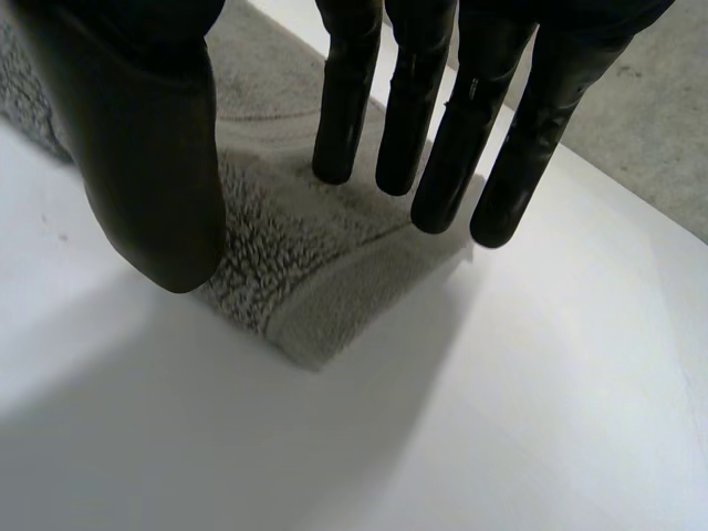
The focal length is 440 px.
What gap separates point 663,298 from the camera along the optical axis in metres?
0.308

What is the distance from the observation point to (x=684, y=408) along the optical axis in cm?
21.1

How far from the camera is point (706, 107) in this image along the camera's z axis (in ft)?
1.644

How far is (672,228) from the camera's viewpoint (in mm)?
516

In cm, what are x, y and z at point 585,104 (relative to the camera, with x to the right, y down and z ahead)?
(30.2, -20.1, 55.3)

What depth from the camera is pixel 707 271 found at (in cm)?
43.6

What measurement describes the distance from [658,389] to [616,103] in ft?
1.496

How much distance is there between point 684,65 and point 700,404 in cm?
45.2

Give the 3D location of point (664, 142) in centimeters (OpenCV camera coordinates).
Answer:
(38.7, -14.8, 53.1)

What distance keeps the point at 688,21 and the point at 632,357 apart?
1.543ft

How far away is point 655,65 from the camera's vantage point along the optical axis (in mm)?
507

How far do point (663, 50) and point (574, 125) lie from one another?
0.116m

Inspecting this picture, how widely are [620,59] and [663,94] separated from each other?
6.6 cm

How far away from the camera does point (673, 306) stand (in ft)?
1.004

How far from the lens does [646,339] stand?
243mm

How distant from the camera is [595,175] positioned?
1.735 feet

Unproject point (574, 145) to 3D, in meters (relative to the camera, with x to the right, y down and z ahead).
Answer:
(0.300, -0.156, 0.578)
